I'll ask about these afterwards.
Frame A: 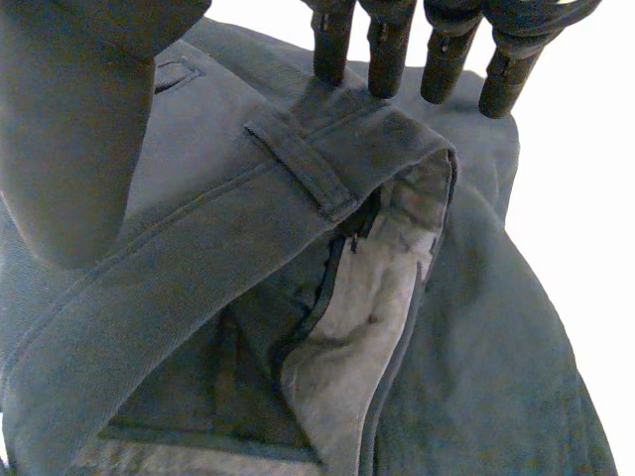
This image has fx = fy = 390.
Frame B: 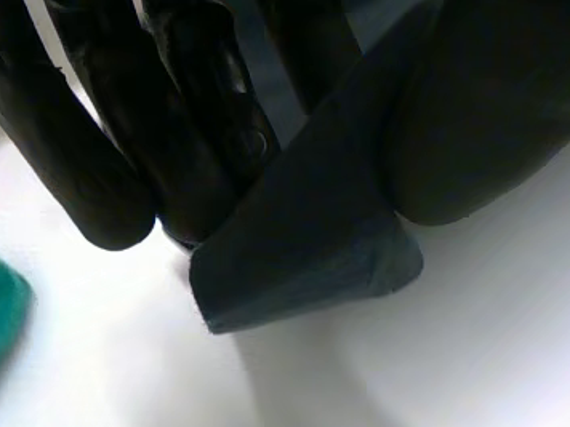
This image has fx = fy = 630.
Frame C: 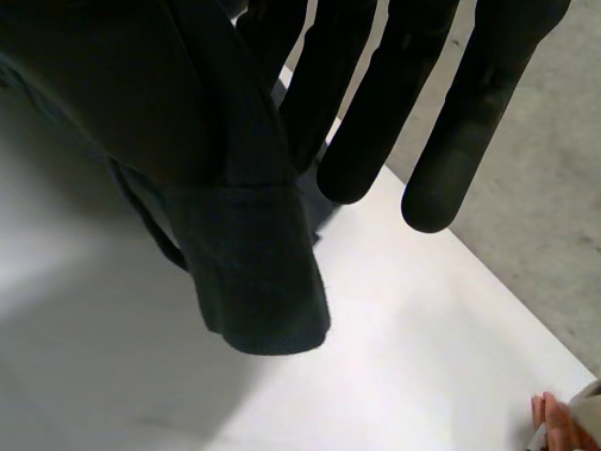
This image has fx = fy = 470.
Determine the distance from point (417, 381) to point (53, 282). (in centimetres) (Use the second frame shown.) 25.0
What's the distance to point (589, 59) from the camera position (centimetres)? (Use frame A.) 54.8
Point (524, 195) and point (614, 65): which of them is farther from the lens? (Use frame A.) point (614, 65)
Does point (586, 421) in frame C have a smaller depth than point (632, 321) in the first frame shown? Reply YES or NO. YES.
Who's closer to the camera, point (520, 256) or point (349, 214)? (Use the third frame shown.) point (349, 214)
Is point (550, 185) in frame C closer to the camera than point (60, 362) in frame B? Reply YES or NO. NO.
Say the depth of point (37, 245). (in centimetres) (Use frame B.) 43.9
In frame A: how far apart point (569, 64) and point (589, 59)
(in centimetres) 2.5
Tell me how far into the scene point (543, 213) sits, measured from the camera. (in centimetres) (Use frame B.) 28.9
